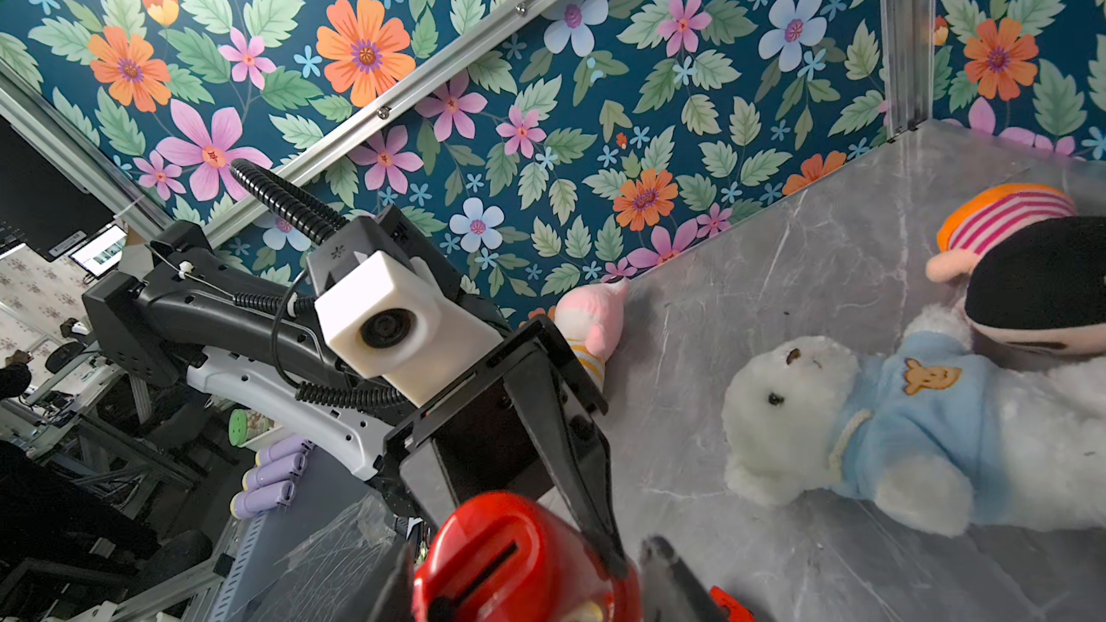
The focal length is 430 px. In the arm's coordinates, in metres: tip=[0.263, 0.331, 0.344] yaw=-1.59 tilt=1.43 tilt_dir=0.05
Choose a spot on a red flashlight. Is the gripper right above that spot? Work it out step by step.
Red flashlight: at (519, 604)
Going straight down, the gripper lands at: (518, 562)
Error right in the picture: about -0.001 m
Error up in the picture: about -0.007 m
Picture right, in the arm's axes = (cos(yaw), sin(yaw)) = (cos(-1.59), sin(-1.59)) = (-0.019, -1.000)
Picture up, in the arm's axes = (-sin(yaw), cos(yaw)) = (1.000, -0.019)
Move = error right * picture right + error up * picture up = -0.001 * (-0.019, -1.000) + (-0.007) * (1.000, -0.019) = (-0.007, 0.001) m
New position = tip + move = (0.263, 0.331) + (-0.007, 0.001) = (0.256, 0.332) m
Length of the move = sqrt((-0.007)^2 + 0.001^2) = 0.007 m
Lined up (within 0.02 m)? 0.007 < 0.02, so yes
